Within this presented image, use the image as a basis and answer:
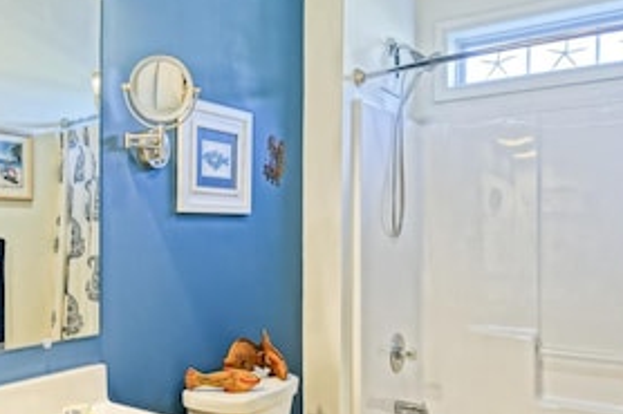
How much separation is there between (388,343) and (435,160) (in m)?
0.91

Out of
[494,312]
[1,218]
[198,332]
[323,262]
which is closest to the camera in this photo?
[1,218]

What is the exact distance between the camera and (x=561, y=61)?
116 inches

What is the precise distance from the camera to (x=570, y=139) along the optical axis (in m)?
2.85

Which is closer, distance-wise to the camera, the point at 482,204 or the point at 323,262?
the point at 323,262

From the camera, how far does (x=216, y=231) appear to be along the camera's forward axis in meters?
1.95

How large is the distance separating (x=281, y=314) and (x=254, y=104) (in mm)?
783

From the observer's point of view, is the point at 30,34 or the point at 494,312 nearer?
the point at 30,34

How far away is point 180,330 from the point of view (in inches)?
70.1

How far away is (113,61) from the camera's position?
5.12 ft

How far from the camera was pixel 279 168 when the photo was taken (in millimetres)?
2318

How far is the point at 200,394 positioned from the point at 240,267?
52 cm

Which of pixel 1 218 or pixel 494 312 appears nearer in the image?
pixel 1 218

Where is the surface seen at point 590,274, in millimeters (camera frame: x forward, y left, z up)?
(2778, -1098, -290)

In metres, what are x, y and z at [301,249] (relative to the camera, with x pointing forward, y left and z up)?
(2.46, 0.06, -0.18)

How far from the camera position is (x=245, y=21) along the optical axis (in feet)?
6.96

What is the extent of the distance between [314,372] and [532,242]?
1141 mm

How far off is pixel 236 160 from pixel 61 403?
100 centimetres

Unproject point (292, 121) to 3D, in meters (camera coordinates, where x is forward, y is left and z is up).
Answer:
(2.42, 0.10, 0.33)

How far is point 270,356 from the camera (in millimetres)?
1928

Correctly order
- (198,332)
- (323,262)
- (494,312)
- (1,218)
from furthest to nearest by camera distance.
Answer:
(494,312), (323,262), (198,332), (1,218)

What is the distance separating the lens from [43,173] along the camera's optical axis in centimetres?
136

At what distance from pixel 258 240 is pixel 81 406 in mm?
980
